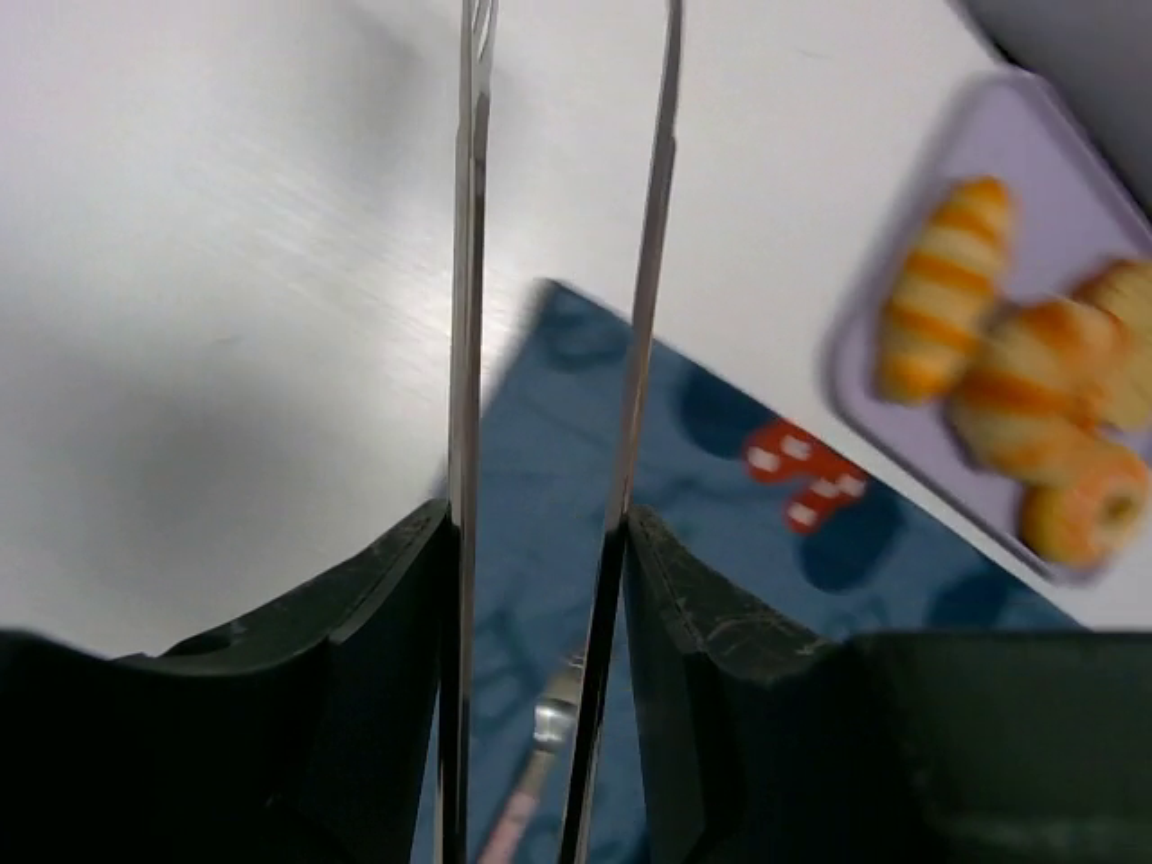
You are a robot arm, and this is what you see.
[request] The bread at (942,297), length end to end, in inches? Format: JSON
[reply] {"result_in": 5.2}
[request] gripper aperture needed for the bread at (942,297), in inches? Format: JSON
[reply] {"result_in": 2.2}
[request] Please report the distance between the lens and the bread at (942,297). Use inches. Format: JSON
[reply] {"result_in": 14.7}
